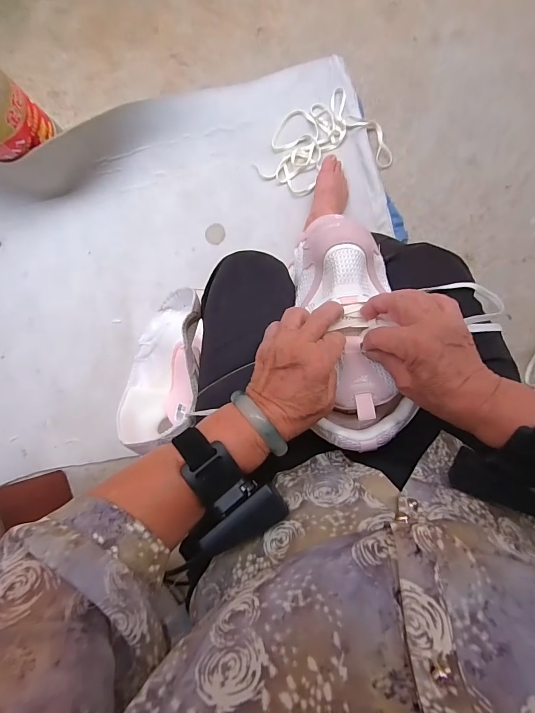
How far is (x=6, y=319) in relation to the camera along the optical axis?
2.828 ft

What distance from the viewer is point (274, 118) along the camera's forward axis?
808 mm

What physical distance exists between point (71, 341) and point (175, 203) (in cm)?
40.1

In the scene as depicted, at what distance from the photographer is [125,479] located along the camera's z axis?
25.6 cm

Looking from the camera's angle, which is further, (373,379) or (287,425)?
(373,379)

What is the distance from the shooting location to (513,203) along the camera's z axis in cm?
76.4

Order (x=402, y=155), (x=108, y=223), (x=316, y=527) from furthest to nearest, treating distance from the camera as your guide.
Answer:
(x=108, y=223) → (x=402, y=155) → (x=316, y=527)

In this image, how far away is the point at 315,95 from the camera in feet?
2.620

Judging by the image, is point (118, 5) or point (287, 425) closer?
point (287, 425)

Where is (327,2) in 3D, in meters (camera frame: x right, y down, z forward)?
(0.137, -0.814, 0.830)

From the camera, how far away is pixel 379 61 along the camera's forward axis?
805 millimetres

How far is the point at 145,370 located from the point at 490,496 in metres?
0.432

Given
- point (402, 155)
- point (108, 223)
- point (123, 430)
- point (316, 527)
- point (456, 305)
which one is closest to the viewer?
point (316, 527)

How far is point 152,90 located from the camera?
86.7 cm

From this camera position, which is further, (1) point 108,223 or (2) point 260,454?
(1) point 108,223

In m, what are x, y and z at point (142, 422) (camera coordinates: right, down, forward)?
(-0.172, 0.091, 0.498)

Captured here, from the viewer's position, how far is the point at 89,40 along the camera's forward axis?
89.4 cm

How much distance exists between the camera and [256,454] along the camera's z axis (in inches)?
11.10

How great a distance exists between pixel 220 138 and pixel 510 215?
2.152ft

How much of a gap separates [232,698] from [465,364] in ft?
0.831

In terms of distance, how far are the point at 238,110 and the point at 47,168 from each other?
0.453 metres

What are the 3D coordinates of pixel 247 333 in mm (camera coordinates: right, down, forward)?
(-21, -24, 374)

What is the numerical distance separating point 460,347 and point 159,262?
27.86 inches
